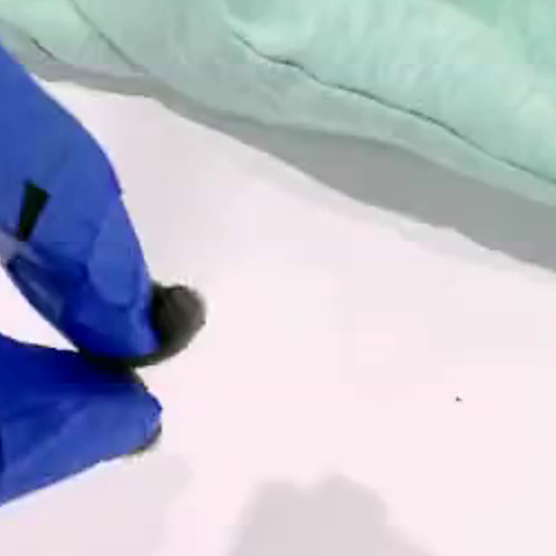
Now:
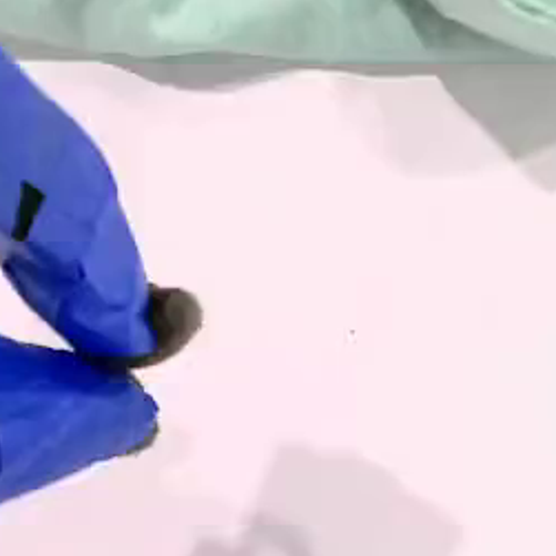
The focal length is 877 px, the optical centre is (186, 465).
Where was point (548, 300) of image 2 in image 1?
out of view
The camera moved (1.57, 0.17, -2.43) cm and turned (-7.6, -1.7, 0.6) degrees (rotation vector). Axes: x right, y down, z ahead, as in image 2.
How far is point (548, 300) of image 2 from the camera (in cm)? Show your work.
Same point in image 1: out of view, so can't triangulate
Estimated depth ≈ 16.5 cm
